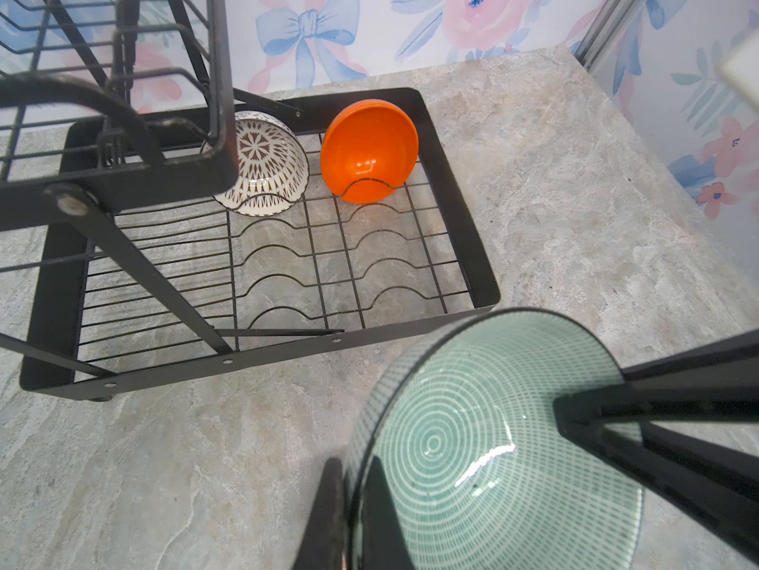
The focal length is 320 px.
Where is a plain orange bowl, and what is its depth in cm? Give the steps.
Location: (368, 153)
Opposite edges: (356, 202), (382, 101)
Size in pixels = √((382 − 356)² + (202 − 101)²) = 104 px
Real size ≈ 11.0 cm
Depth = focal length × real size ÷ size in pixels = 320 × 11.0 ÷ 104 = 33.8 cm
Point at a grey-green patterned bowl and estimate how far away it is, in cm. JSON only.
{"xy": [504, 497], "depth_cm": 13.9}
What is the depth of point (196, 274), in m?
0.362
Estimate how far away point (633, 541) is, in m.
0.113
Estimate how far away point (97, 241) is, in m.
0.122
